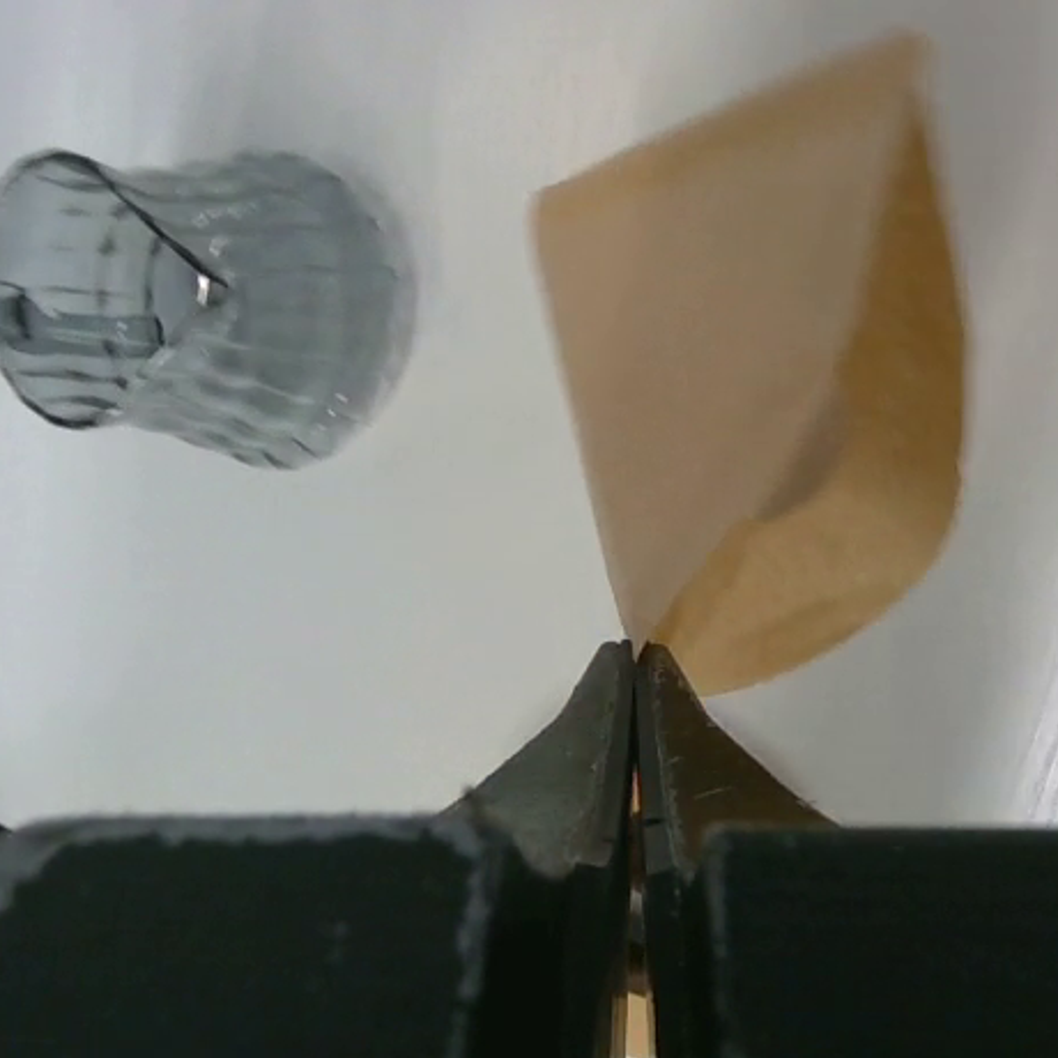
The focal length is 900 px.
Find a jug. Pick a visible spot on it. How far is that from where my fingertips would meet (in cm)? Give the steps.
Where the fingertips would meet: at (635, 660), depth: about 14.9 cm
Jug: at (221, 304), depth: about 24.7 cm
Forward = object depth - fingertip depth = 24.7 - 14.9 = 9.8 cm
Right of the fingertips: about -11.5 cm
Down from the fingertips: about -8.7 cm
Straight-line distance = sqrt(forward^2 + right^2 + down^2) = sqrt(9.8^2 + (-11.5)^2 + (-8.7)^2) = 17.4 cm
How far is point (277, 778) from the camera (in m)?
0.381
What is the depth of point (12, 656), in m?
0.449
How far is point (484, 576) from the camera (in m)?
0.318
